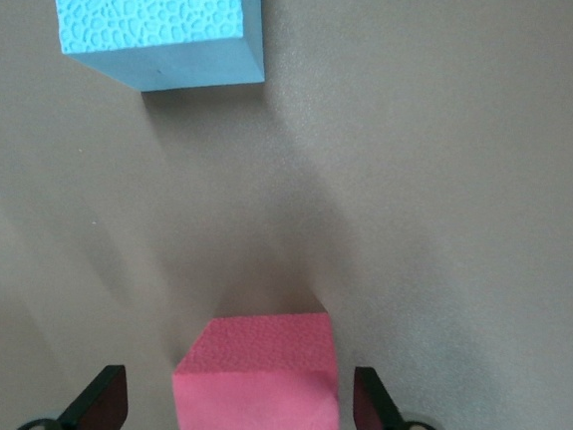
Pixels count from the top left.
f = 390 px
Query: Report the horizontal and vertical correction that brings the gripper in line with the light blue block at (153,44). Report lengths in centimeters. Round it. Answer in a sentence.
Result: Depth aside, aligning with the light blue block at (153,44) needs a move of 2 cm left and 13 cm up.
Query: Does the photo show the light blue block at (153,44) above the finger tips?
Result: Yes.
